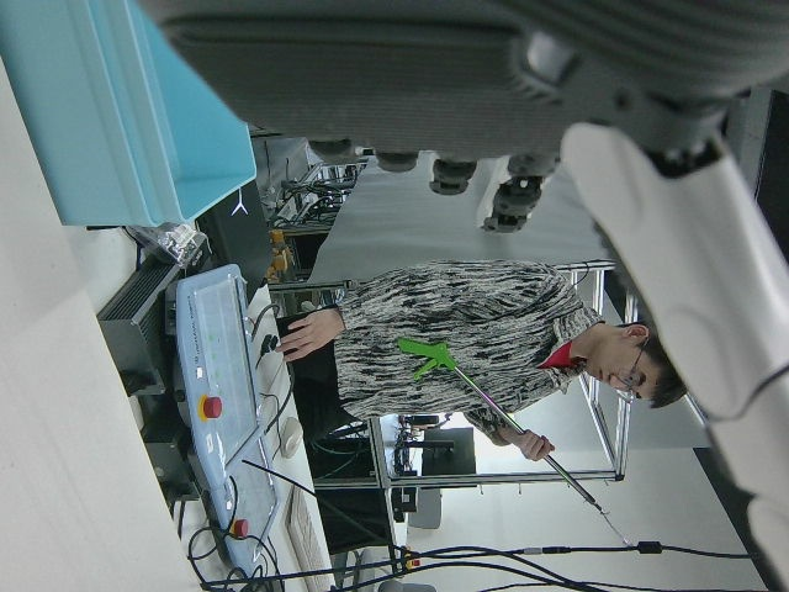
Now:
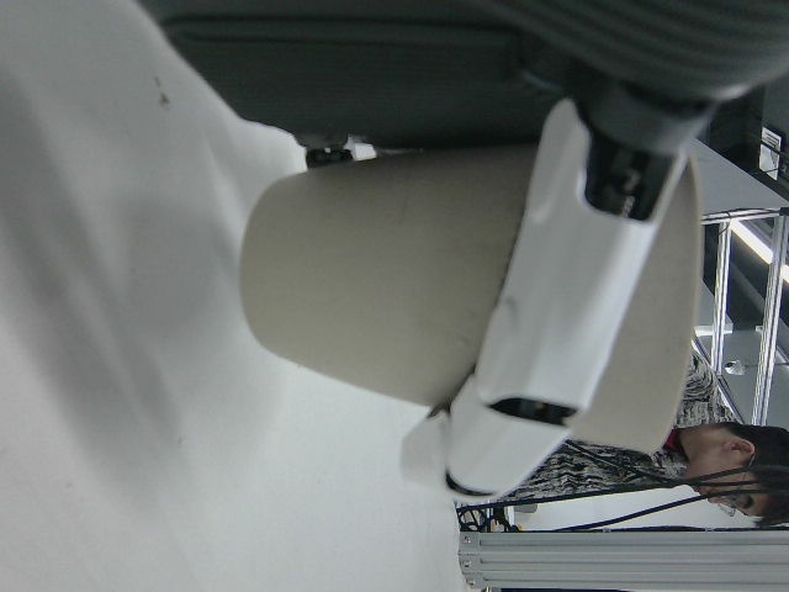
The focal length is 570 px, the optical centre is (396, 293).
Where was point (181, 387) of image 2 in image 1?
out of view
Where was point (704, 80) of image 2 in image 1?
on the gripper
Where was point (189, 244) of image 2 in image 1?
out of view
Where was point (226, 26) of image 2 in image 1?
on the gripper
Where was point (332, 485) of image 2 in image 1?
out of view
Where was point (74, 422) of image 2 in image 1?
out of view
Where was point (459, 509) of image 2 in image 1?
[201, 584]
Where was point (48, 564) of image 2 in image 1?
out of view
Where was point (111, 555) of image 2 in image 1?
out of view
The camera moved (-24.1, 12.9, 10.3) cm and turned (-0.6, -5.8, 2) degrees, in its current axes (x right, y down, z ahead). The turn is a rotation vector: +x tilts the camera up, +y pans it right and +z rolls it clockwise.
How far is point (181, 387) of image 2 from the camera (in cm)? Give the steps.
Match in image 1: out of view, so can't triangulate
Depth ~ 18.3 cm
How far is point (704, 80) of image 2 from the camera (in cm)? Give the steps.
Match in image 1: it moves with the camera, so can't triangulate
Depth ~ 5.9 cm
